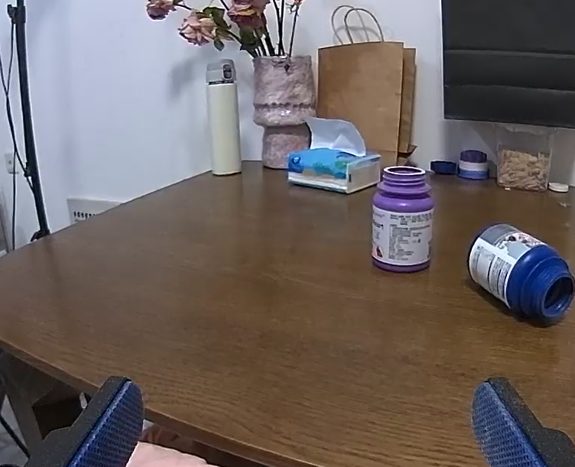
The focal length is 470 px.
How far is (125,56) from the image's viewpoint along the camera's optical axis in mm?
1211

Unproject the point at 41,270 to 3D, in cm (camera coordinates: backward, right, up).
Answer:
(-51.3, -29.8, -4.3)

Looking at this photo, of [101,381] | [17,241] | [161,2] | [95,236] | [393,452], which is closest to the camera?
[393,452]

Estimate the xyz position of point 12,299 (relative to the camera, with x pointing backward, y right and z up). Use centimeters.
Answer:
(-44.2, -29.7, -6.9)

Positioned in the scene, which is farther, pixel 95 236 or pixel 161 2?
pixel 161 2

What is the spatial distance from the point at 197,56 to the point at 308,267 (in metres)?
0.819

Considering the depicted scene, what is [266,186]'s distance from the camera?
32.94 inches

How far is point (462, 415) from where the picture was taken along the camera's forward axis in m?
0.259

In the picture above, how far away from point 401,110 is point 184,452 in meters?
0.718

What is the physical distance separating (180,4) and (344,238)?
0.697 m

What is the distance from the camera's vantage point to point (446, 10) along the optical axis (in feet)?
2.360

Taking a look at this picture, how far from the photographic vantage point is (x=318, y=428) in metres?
0.261

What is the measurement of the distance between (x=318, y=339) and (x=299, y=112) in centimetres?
65.8

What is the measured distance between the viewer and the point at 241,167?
101.6cm

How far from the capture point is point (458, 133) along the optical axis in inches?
34.76

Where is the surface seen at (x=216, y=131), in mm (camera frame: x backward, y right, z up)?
(-923, -144, 206)

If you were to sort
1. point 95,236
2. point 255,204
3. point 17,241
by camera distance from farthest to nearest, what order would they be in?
point 17,241 > point 255,204 > point 95,236

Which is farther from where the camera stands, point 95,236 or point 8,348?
point 95,236

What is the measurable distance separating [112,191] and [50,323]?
1.078m

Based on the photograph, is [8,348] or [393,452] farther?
[8,348]

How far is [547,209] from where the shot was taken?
649mm

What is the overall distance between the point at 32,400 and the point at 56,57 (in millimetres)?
1228

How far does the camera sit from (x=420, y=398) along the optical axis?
0.912 ft
